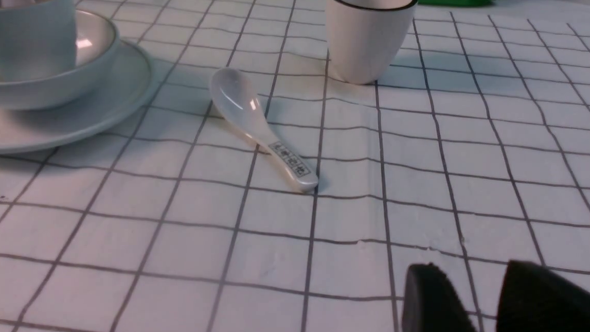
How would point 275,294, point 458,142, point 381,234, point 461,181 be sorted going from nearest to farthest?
1. point 275,294
2. point 381,234
3. point 461,181
4. point 458,142

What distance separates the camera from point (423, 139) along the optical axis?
0.379 m

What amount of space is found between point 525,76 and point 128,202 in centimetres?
39.6

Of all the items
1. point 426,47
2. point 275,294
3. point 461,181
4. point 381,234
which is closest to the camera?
point 275,294

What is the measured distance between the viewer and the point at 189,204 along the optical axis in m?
0.309

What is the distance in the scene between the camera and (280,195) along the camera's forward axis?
1.051 feet

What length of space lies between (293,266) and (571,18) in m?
0.538

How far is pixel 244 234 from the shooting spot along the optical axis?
29.2cm

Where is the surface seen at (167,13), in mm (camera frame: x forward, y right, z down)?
(532, -143, -171)

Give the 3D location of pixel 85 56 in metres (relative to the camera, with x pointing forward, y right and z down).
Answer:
(0.409, -0.181, -0.094)

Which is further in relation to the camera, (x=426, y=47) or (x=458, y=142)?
(x=426, y=47)

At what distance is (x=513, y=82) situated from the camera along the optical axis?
18.14 inches

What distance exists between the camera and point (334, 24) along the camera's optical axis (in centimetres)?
40.3

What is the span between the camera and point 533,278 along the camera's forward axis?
9.8 centimetres

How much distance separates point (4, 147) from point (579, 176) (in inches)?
16.17

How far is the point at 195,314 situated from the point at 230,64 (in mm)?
273

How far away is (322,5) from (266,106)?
0.232 m

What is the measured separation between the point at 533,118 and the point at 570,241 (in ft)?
0.480

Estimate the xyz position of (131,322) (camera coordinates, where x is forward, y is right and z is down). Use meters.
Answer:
(0.243, -0.084, 0.081)

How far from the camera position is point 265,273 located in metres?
0.270

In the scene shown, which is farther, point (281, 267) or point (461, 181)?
point (461, 181)

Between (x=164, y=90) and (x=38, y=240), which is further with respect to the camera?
(x=164, y=90)

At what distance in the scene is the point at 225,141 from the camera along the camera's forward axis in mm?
363
